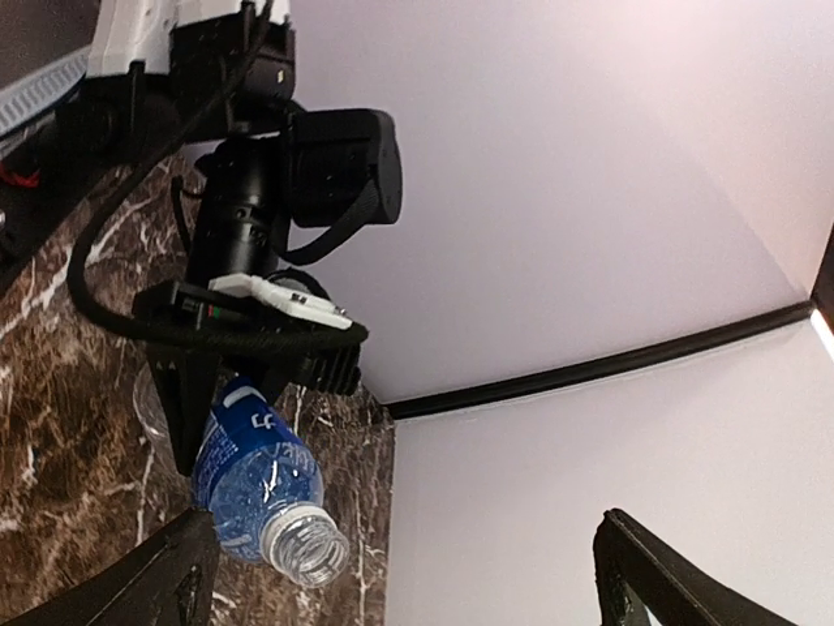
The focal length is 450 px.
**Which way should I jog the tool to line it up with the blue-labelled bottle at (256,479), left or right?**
Left.

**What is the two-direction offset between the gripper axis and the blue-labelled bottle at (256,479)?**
Left: 6.2cm; down: 4.8cm.

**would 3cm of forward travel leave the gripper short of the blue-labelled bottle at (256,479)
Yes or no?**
Yes.

